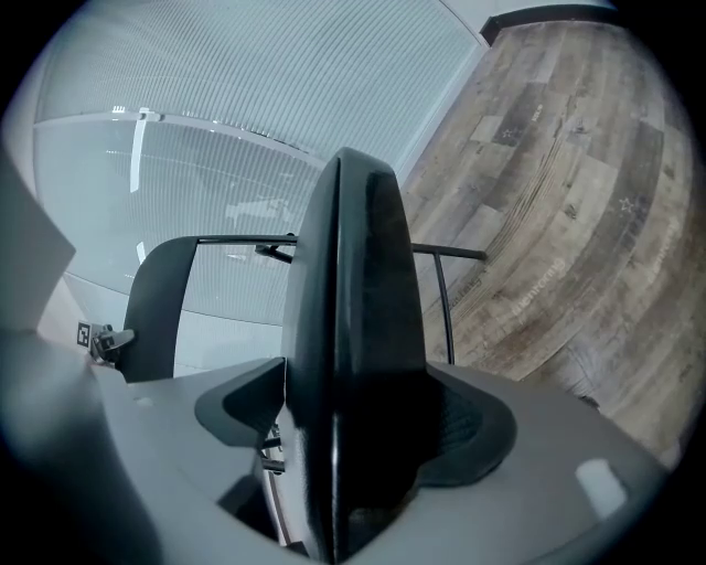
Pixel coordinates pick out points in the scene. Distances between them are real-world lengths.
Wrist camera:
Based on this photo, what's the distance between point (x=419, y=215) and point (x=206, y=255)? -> 106.9 cm.
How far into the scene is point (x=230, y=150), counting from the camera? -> 47.6 cm.
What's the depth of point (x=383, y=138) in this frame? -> 60.6 cm.
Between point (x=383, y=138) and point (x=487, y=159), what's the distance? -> 44.2 cm.
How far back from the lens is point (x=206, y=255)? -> 72.6 cm.
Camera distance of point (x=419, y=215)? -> 62.5 cm.
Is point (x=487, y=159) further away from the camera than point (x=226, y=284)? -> No.
